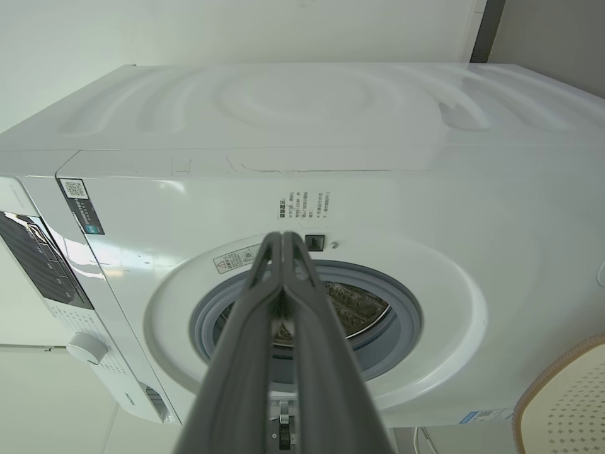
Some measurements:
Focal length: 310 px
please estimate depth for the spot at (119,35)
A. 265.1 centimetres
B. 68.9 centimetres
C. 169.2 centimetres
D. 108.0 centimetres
B

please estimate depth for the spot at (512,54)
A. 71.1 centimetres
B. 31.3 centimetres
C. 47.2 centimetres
A

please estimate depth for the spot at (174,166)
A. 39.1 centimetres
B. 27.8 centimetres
B

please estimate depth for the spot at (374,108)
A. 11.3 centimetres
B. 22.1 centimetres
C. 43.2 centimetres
C

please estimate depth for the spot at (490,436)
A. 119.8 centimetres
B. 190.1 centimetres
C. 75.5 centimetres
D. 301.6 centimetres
C

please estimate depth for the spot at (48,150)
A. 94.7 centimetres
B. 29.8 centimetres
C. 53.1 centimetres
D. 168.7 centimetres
B

